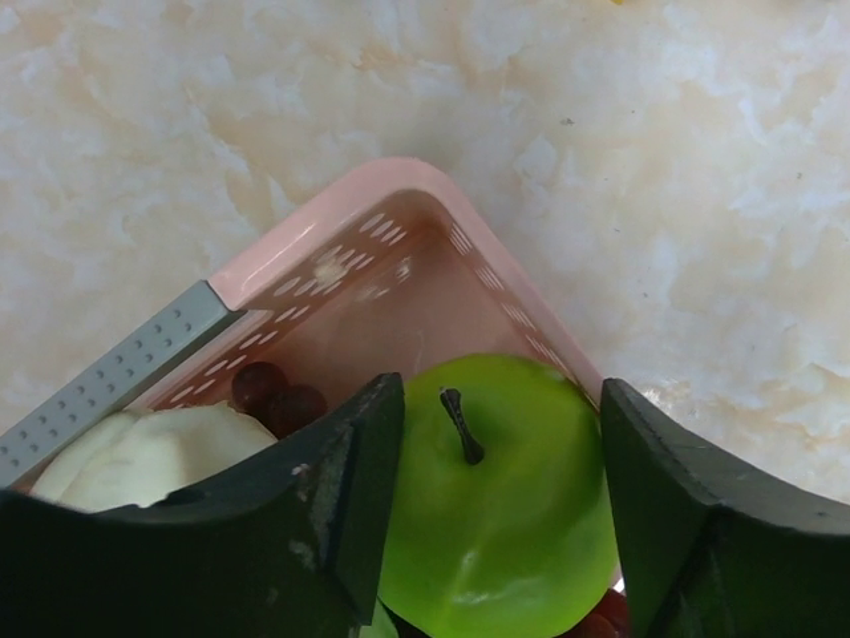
Q: Would the centre of the photo get closer to the grey strip if the grey strip were nudged slightly leftward?
A: no
Q: If this image were split down the middle into two tiles, which tile would hold the grey strip, right or left?
A: left
